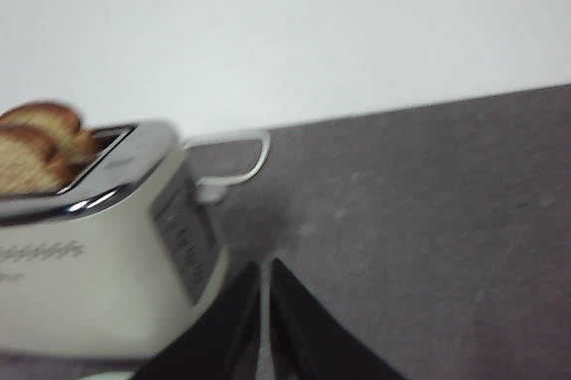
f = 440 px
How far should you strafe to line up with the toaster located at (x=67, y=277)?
Left 14.8 cm.

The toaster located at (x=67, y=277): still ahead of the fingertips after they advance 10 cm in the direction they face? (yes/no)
Yes.

